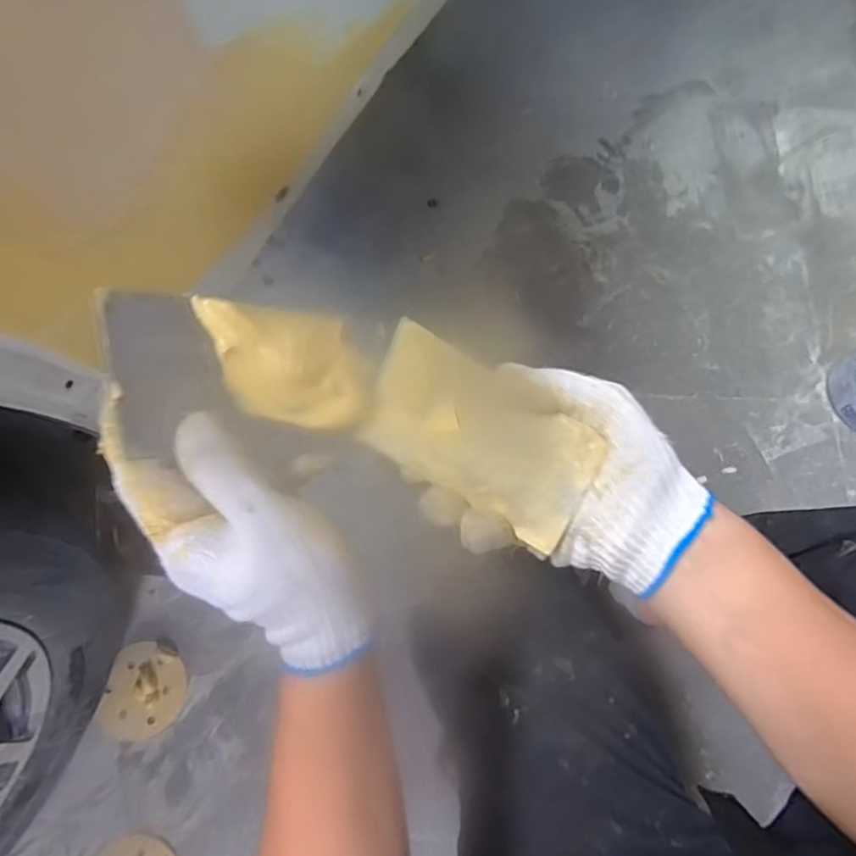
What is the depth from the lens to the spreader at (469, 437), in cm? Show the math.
Opposite edges: (378, 373), (583, 500)
Actual size across the line of sight ≈ 13.4 cm
Size in the image = √((583 - 378)² + (500 - 373)²) = 241 px
Focal length ≈ 600 px
Distance from the camera = focal length · actual size / size in the image = 600 · 13.4 / 241 = 33.4 cm
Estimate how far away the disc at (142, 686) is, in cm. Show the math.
Opposite edges: (141, 640), (141, 741)
Actual size across the line of sight ≈ 13.3 cm
Size in the image = 741 - 640 = 101 px
Distance from the camera = focal length · actual size / size in the image = 600 · 13.3 / 101 = 79.0 cm
